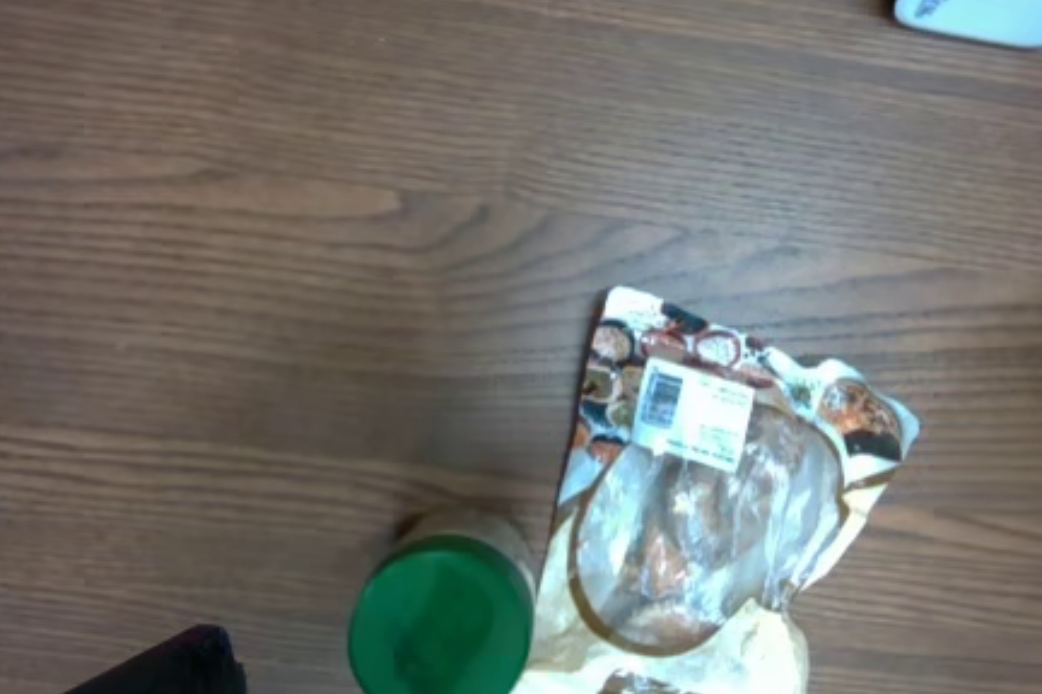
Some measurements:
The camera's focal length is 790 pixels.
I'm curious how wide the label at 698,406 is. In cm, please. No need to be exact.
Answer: approx. 5 cm
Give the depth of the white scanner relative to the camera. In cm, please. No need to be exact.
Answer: approx. 34 cm
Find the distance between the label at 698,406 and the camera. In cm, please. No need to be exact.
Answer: approx. 34 cm
